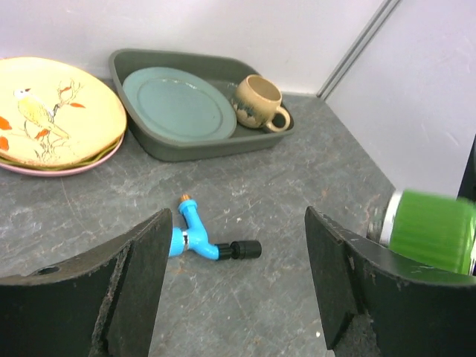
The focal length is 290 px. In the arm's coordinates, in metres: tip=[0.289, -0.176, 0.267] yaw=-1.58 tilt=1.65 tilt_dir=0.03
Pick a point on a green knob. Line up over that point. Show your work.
Green knob: at (431, 230)
Spot straight below the gripper: (148, 346)
Error right in the picture ≈ 0.044 m
Error up in the picture ≈ -0.036 m, after correcting for the viewing angle (in raw pixels, the point is above the landing spot)
Picture right, in the arm's axes = (cos(yaw), sin(yaw)) = (cos(-1.58), sin(-1.58)) = (-0.009, -1.000)
Picture up, in the arm's axes = (-sin(yaw), cos(yaw)) = (1.000, -0.009)
Move = error right · picture right + error up · picture up = 0.044 · (-0.009, -1.000) + (-0.036) · (1.000, -0.009) = (-0.036, -0.044) m
New position = tip + move = (0.289, -0.176) + (-0.036, -0.044) = (0.253, -0.220) m
Length of the move = √((-0.036)² + (-0.044)²) = 0.057 m
Lined up before moving (within 0.02 m)? 0.057 ≥ 0.02, so no
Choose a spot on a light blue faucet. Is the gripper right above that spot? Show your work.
Light blue faucet: at (197, 238)
Spot straight below the gripper: (148, 346)
Error right in the picture ≈ 0.032 m
Error up in the picture ≈ 0.126 m
Picture right, in the arm's axes = (cos(yaw), sin(yaw)) = (cos(-1.58), sin(-1.58)) = (-0.009, -1.000)
Picture up, in the arm's axes = (-sin(yaw), cos(yaw)) = (1.000, -0.009)
Move = error right · picture right + error up · picture up = 0.032 · (-0.009, -1.000) + 0.126 · (1.000, -0.009) = (0.126, -0.033) m
New position = tip + move = (0.289, -0.176) + (0.126, -0.033) = (0.415, -0.209) m
Length of the move = √(0.126² + (-0.033)²) = 0.130 m
Lined up (within 0.02 m)? 0.130 ≥ 0.02, so no
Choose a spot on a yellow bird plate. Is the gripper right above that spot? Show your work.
Yellow bird plate: at (44, 111)
Spot straight below the gripper: (148, 346)
Error right in the picture ≈ -0.215 m
Error up in the picture ≈ 0.267 m
Picture right, in the arm's axes = (cos(yaw), sin(yaw)) = (cos(-1.58), sin(-1.58)) = (-0.009, -1.000)
Picture up, in the arm's axes = (-sin(yaw), cos(yaw)) = (1.000, -0.009)
Move = error right · picture right + error up · picture up = -0.215 · (-0.009, -1.000) + 0.267 · (1.000, -0.009) = (0.269, 0.213) m
New position = tip + move = (0.289, -0.176) + (0.269, 0.213) = (0.558, 0.037) m
Length of the move = √(0.269² + 0.213²) = 0.343 m
Lined up (within 0.02 m)? 0.343 ≥ 0.02, so no
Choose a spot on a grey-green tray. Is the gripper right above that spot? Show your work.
Grey-green tray: at (193, 152)
Spot straight below the gripper: (148, 346)
Error right in the picture ≈ 0.005 m
Error up in the picture ≈ 0.280 m
Picture right, in the arm's axes = (cos(yaw), sin(yaw)) = (cos(-1.58), sin(-1.58)) = (-0.009, -1.000)
Picture up, in the arm's axes = (-sin(yaw), cos(yaw)) = (1.000, -0.009)
Move = error right · picture right + error up · picture up = 0.005 · (-0.009, -1.000) + 0.280 · (1.000, -0.009) = (0.280, -0.008) m
New position = tip + move = (0.289, -0.176) + (0.280, -0.008) = (0.569, -0.184) m
Length of the move = √(0.280² + (-0.008)²) = 0.280 m
Lined up (within 0.02 m)? 0.280 ≥ 0.02, so no
